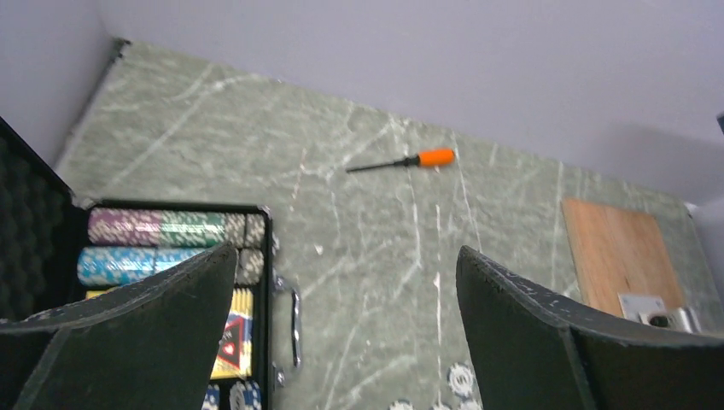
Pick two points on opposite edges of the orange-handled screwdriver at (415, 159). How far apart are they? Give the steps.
Actual size ≈ 18.1 cm
Edges: (347, 168), (454, 155)
Size in the image = sqrt((454 - 347)^2 + (168 - 155)^2) = 108 px
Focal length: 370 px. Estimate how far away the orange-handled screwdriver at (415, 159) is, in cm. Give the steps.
Depth = focal length * actual size / size in the image = 370 * 18.1 / 108 = 62.0 cm
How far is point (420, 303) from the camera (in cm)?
51.2
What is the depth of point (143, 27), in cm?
52.8
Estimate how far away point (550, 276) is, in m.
0.602
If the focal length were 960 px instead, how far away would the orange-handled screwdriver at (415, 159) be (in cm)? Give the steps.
Depth = focal length * actual size / size in the image = 960 * 18.1 / 108 = 160.9 cm
